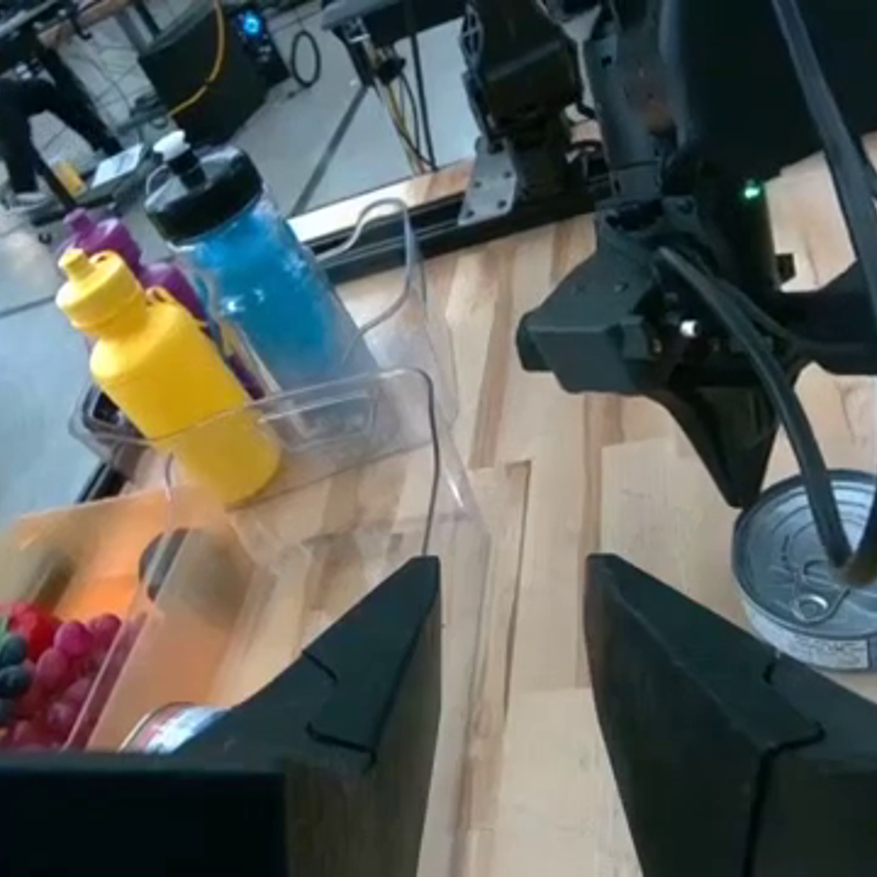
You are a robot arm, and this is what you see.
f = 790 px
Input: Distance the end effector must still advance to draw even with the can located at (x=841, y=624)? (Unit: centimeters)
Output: The can located at (x=841, y=624) lies ahead of the gripper tips, along the gripper axis, by 17.1cm.
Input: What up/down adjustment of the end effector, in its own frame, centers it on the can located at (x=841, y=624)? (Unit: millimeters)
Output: For the arm to point straight at the can located at (x=841, y=624), its up/down shift in gripper coordinates is 117mm down.
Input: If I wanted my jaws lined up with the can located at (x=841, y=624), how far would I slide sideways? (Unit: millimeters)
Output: Taken left-right from the claw, the can located at (x=841, y=624) is located 145mm right.
